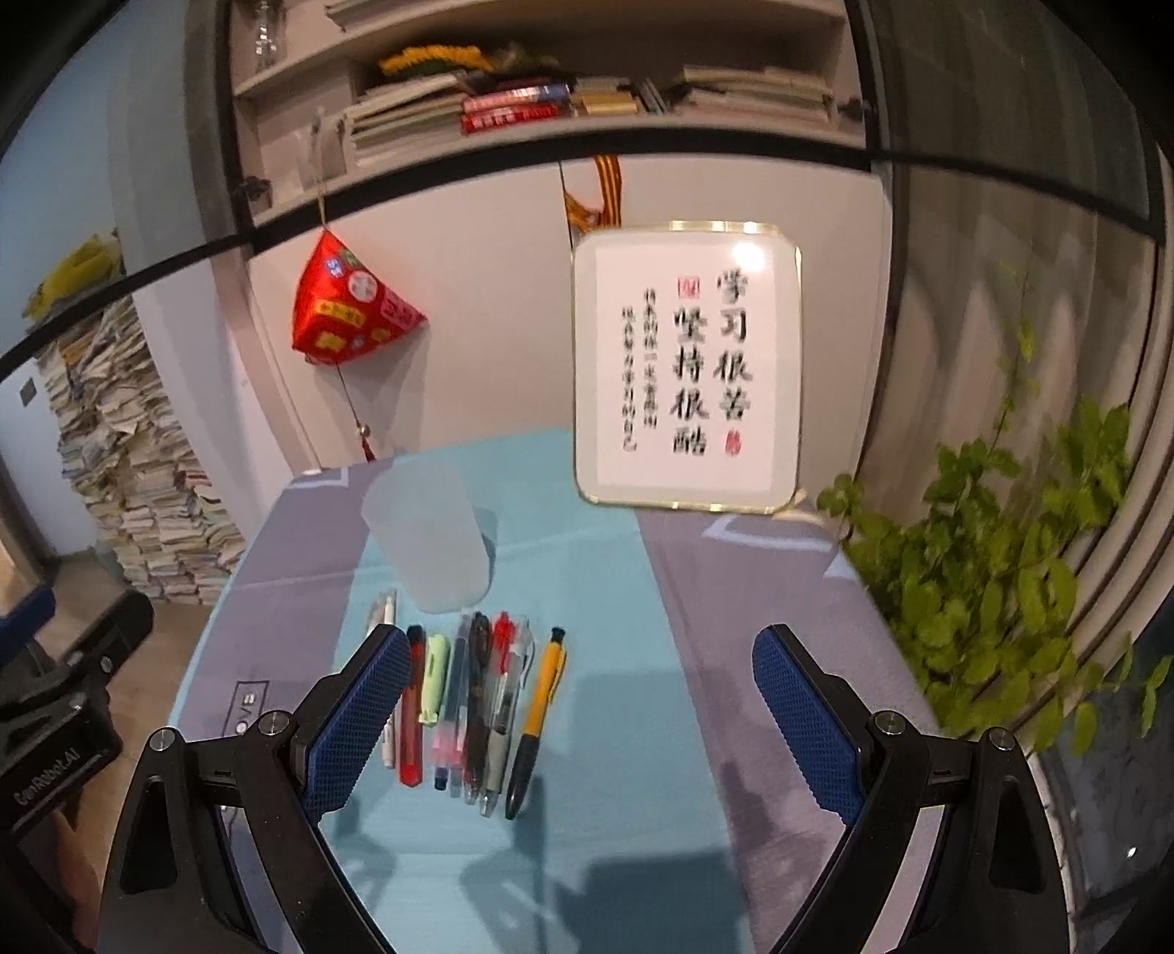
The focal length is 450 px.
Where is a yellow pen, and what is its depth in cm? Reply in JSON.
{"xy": [552, 657], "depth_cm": 27.8}
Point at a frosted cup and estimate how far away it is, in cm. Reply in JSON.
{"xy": [422, 492], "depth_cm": 31.3}
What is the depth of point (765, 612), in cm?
29.0
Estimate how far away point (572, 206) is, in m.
0.520
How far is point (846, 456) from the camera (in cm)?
81.8
